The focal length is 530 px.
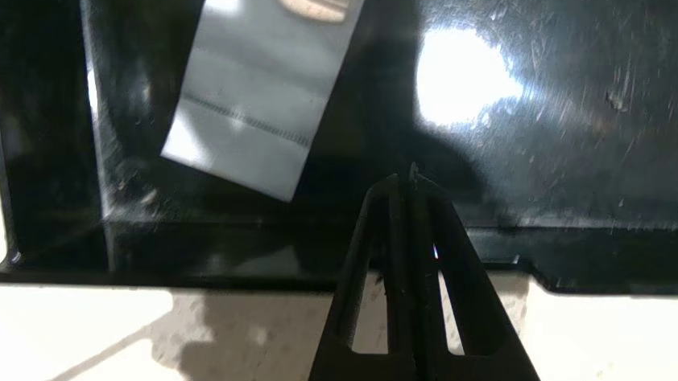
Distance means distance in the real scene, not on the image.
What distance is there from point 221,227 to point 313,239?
3.0 cm

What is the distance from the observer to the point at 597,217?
0.485 feet

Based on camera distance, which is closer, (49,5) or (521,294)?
(49,5)

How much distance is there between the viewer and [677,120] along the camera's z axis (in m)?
0.14

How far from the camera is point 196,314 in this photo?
17.3 cm

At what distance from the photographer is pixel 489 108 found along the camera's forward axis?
145mm

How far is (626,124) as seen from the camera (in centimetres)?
14.3

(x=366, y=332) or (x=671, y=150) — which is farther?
(x=366, y=332)

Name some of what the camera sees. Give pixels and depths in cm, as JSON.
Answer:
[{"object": "black box", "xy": [47, 165], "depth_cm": 13.5}]

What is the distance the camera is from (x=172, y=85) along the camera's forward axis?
0.492 feet

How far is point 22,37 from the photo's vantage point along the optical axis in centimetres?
12.7

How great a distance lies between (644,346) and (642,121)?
0.240 ft

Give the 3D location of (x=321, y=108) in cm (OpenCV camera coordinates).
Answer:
(-0.5, -2.3, 14.7)

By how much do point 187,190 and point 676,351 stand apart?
16.2 cm

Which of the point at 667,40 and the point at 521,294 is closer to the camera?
the point at 667,40

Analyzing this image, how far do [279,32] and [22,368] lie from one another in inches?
5.68

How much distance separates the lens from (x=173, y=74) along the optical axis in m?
0.15

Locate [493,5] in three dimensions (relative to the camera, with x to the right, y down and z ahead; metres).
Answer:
(0.041, -0.049, 0.140)
